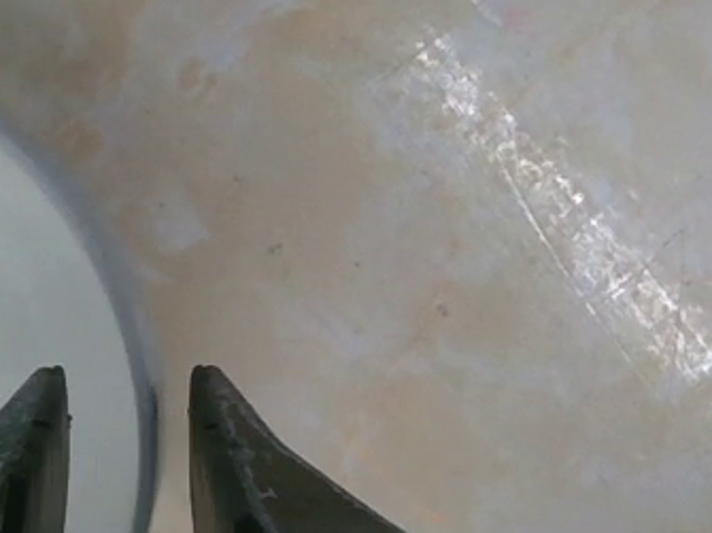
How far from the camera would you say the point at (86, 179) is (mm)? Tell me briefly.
The distance between the lens and the point at (86, 179) is 192 millimeters.

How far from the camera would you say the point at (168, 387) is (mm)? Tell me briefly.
The distance between the lens and the point at (168, 387) is 199 millimeters.

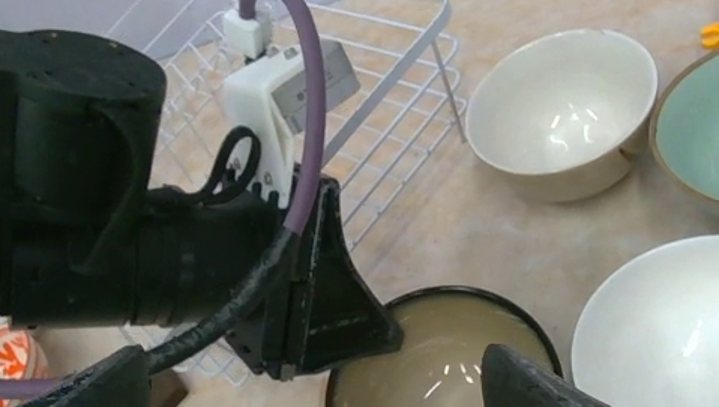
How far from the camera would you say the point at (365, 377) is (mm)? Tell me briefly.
The distance between the lens and the point at (365, 377) is 367 millimeters.

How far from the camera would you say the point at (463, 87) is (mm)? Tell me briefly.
The distance between the lens and the point at (463, 87) is 558 millimeters.

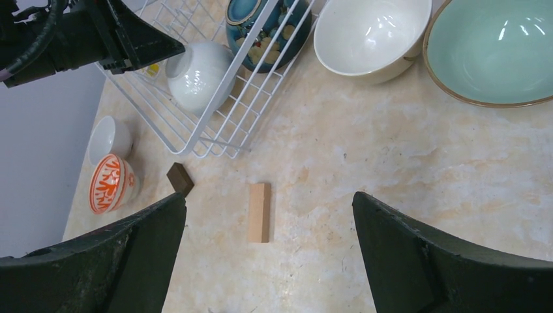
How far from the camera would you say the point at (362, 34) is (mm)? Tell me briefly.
The distance between the lens and the point at (362, 34) is 332 millimeters.

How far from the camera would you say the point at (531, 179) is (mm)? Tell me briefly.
The distance between the lens and the point at (531, 179) is 229 millimeters.

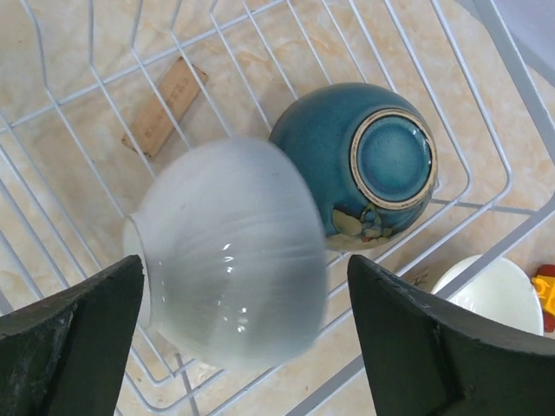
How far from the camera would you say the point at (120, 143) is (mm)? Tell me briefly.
The distance between the lens and the point at (120, 143) is 263 millimeters.

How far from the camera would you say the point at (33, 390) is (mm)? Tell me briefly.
The distance between the lens and the point at (33, 390) is 70 millimeters.

